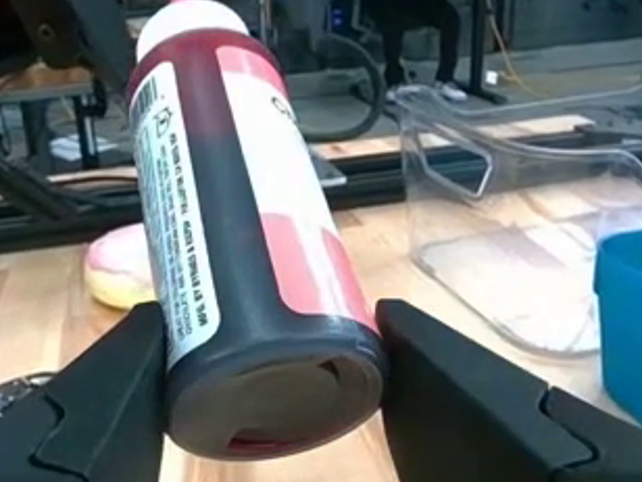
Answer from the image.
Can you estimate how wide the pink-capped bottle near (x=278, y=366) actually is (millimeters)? 29 mm
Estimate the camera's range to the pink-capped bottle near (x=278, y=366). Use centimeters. 8.7 cm
